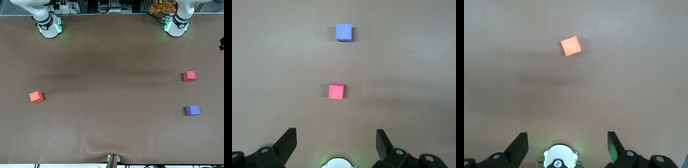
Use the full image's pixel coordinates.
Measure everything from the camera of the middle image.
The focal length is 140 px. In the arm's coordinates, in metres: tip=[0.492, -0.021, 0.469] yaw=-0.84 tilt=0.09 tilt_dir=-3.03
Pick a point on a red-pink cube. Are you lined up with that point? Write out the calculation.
Red-pink cube: at (336, 91)
Where the gripper would land: (348, 82)
Error right in the image ≈ -0.049 m
Error up in the image ≈ -0.028 m
Image right, in the arm's axes = (cos(yaw), sin(yaw)) = (cos(-0.84), sin(-0.84)) = (0.667, -0.745)
Image up, in the arm's axes = (-sin(yaw), cos(yaw)) = (0.745, 0.667)
Move = error right · image right + error up · image up = -0.049 · (0.667, -0.745) + (-0.028) · (0.745, 0.667) = (-0.054, 0.018) m
New position = tip + move = (0.492, -0.021) + (-0.054, 0.018) = (0.438, -0.003) m
Length of the move = √((-0.054)² + 0.018²) = 0.057 m
Lined up (within 0.02 m)? 0.057 ≥ 0.02, so no
